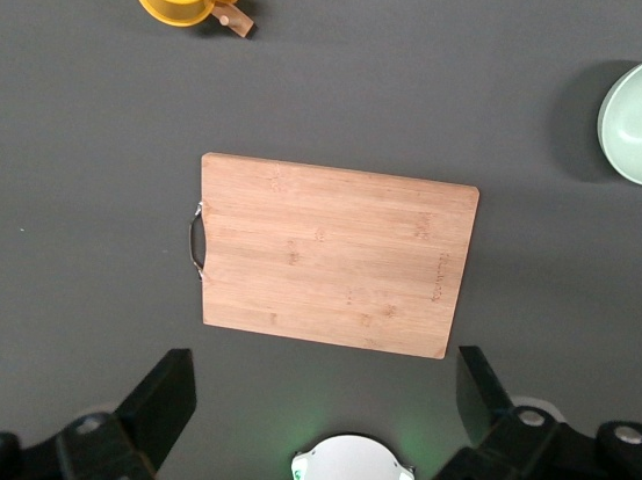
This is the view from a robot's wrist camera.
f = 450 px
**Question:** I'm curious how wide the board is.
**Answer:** 32.7 centimeters

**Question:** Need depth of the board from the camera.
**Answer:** 56.4 centimeters

